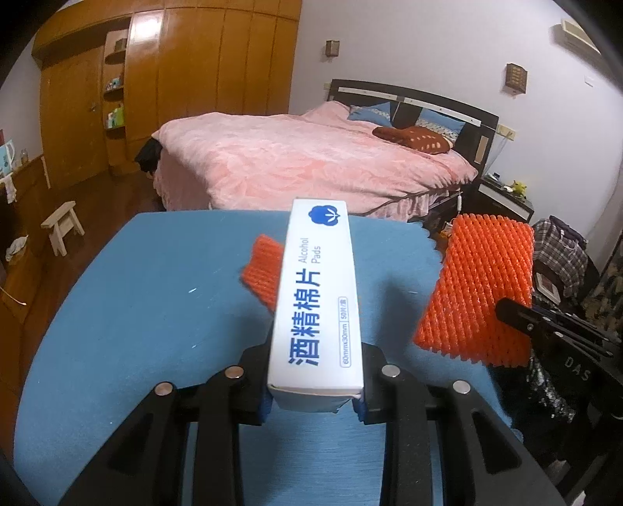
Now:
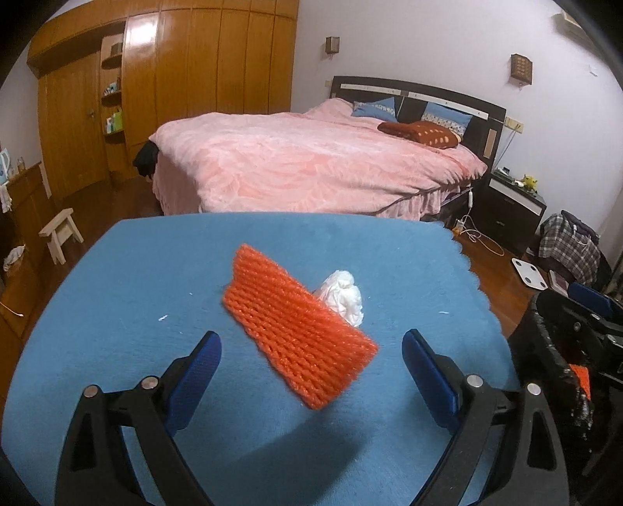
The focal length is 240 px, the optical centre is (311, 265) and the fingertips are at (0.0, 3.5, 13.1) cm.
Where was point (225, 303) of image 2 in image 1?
[244, 278]
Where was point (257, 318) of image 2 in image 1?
[270, 288]
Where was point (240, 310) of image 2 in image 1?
[256, 283]
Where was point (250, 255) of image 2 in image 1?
[267, 242]
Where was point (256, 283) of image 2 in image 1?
[270, 262]
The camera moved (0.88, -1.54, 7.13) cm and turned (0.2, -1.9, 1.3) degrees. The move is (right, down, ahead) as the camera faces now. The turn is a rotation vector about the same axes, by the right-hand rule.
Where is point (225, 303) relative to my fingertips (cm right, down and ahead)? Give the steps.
Same point in image 1: (244, 278)
Lens distortion: too large to triangulate
Depth by eye ≈ 20.5 cm
Right of the camera ≈ -7.8 cm
Down from the camera ≈ 3.4 cm
From the fingertips = (right, down, depth) − fingertips = (-7.8, 3.4, 20.5) − (0.0, 3.5, 13.1) = (-7.8, -0.1, 7.4) cm
Would closing now pinch that exact spot? no
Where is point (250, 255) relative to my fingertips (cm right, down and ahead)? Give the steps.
Same point in image 1: (267, 242)
Lens distortion: small
Corrected for the turn = (267, 242) rotated by (-0.2, 1.9, -1.3) degrees = (275, 244)
Parallax in x = 275 − 250 = 25 px
Pixels from centre = 275 − 311 = -36 px
Depth = (focal length × move right − pixels from centre × move ahead) ÷ parallax = (240 × 0.88 − (-36) × 7.13) ÷ 25 = (211.2 − (-256.68)) ÷ 25 = 467.88 ÷ 25 = 18.7 cm
Right of the camera = (x − centre x) × depth ÷ focal length = (250 − 311) × 18.7 ÷ 240 = -4.8 cm
Down from the camera = (y − centre y) × depth ÷ focal length = (255 − 265) × 18.7 ÷ 240 = -0.8 cm
From the fingertips = (right, down, depth) − fingertips = (-4.8, -0.8, 18.7) − (0.0, 3.5, 13.1) = (-4.8, -4.3, 5.6) cm
Would closing now pinch that exact spot? no
